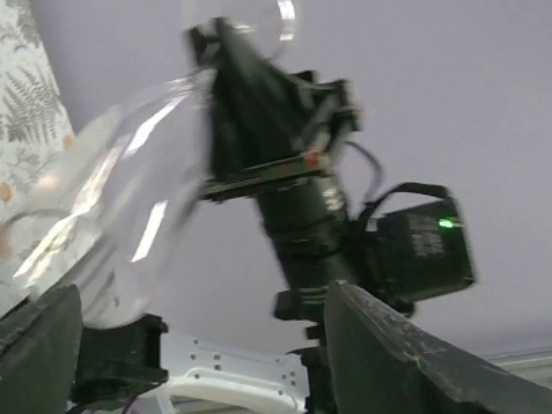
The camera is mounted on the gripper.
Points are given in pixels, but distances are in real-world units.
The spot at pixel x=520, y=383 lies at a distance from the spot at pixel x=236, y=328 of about 31.7 in.
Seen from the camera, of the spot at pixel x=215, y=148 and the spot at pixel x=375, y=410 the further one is the spot at pixel x=215, y=148.
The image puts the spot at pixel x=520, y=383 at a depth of 3.4 in.
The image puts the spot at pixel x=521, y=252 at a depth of 30.9 in.
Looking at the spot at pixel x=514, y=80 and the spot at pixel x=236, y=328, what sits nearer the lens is the spot at pixel x=514, y=80.
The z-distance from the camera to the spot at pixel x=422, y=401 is 3.3 in.
